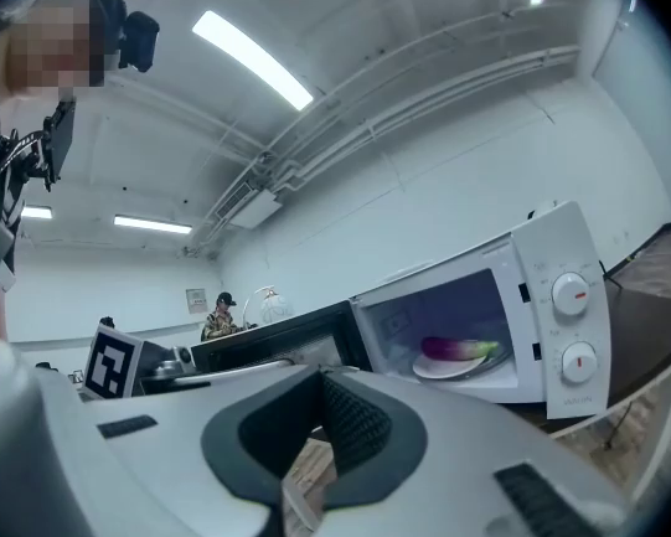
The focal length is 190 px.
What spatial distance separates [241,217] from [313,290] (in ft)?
5.79

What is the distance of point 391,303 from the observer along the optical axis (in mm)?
496

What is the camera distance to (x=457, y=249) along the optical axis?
195.5 centimetres

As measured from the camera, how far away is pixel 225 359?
28.6cm

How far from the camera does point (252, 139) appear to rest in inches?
81.97

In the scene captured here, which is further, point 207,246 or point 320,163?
point 207,246

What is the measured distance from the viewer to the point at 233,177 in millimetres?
2644

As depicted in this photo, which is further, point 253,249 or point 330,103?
point 253,249

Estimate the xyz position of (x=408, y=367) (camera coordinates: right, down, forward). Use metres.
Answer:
(0.172, 0.229, 0.393)

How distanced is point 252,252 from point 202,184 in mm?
1597

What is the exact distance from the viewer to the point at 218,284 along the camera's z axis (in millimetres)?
4016

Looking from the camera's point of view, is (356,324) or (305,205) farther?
(305,205)

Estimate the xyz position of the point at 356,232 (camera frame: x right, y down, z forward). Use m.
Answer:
(0.291, -0.492, 2.532)

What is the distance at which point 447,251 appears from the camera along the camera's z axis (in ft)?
6.58

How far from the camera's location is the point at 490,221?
1.76 metres

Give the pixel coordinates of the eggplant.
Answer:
(458, 349)

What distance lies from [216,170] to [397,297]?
10.500 feet

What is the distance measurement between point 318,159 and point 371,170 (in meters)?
0.74
